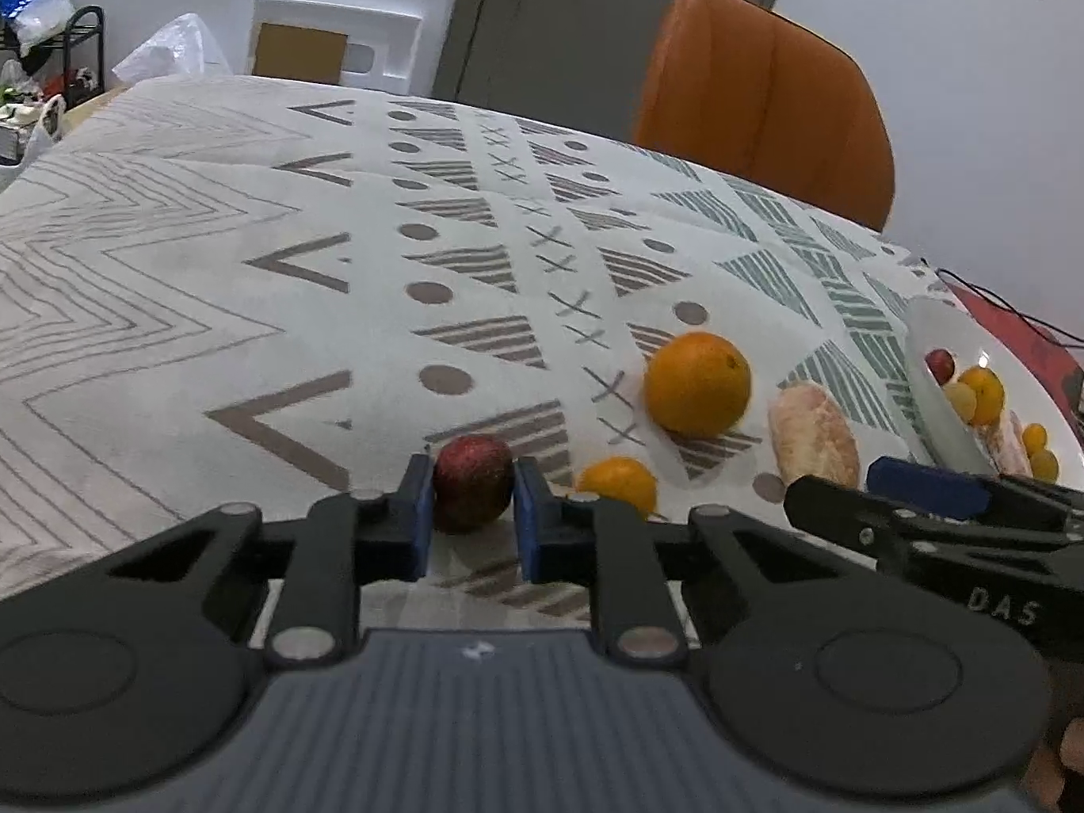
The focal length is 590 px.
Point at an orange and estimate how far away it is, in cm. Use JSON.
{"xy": [696, 390], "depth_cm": 19.6}
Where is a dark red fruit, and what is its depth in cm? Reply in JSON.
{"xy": [472, 479], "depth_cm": 14.0}
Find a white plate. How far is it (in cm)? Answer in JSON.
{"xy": [934, 326], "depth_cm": 30.3}
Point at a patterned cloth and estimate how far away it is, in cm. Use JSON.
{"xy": [256, 290], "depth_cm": 20.7}
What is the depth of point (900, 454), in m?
0.230
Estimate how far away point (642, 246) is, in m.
0.290
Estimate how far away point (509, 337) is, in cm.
22.0
